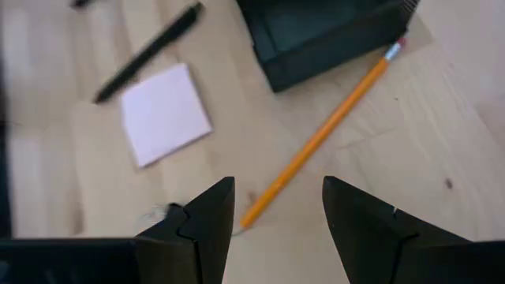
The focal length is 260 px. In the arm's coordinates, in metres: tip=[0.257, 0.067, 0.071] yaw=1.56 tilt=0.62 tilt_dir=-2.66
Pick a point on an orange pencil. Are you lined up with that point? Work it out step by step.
Orange pencil: at (318, 138)
Where the gripper would land if lowered straight down: (305, 188)
Offset right in the image ≈ 0.012 m
Offset up in the image ≈ 0.036 m
Image right, in the arm's axes = (cos(yaw), sin(yaw)) = (cos(1.56), sin(1.56)) = (0.011, 1.000)
Image up, in the arm's axes = (-sin(yaw), cos(yaw)) = (-1.000, 0.011)
Move = offset right × image right + offset up × image up = 0.012 × (0.011, 1.000) + 0.036 × (-1.000, 0.011) = (-0.036, 0.012) m
New position = tip + move = (0.257, 0.067) + (-0.036, 0.012) = (0.221, 0.079) m
Length of the move = √((-0.036)² + 0.012²) = 0.038 m
Lined up (within 0.02 m)? 0.038 ≥ 0.02, so no
